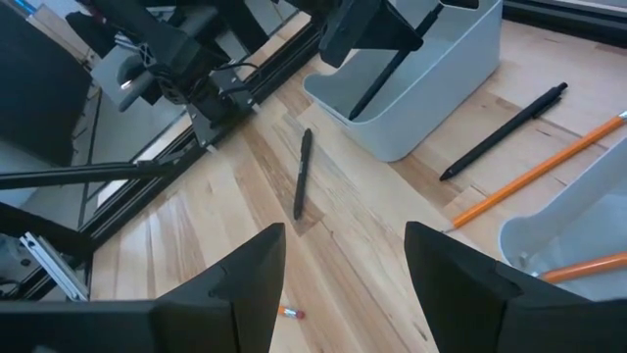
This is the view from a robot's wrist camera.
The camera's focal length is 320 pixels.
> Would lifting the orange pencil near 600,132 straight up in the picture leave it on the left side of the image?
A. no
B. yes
A.
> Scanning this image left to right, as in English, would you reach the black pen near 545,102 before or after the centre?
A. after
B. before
A.
